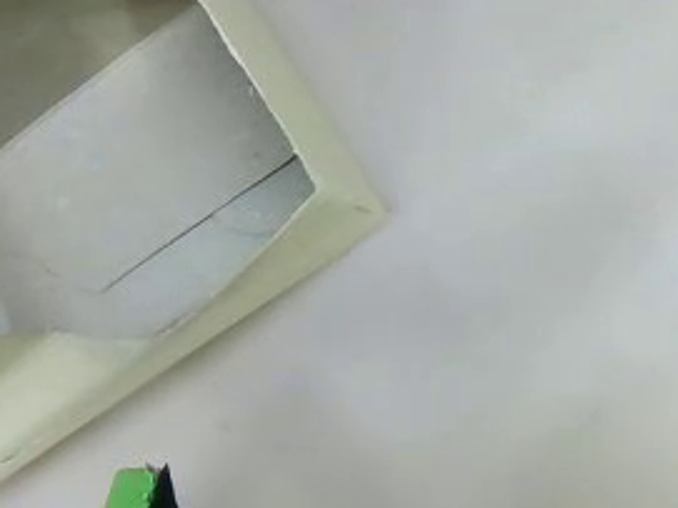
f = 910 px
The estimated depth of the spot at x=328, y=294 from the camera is 0.247 metres.
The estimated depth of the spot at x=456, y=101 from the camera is 0.243 metres.
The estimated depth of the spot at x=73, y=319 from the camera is 0.263 metres.
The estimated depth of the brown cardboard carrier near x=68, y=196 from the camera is 0.265 metres.
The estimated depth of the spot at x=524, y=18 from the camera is 0.240 metres.
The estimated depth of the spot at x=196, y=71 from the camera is 0.259 metres.
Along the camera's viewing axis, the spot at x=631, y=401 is 0.229 metres out.
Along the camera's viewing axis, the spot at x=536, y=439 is 0.234 metres out.
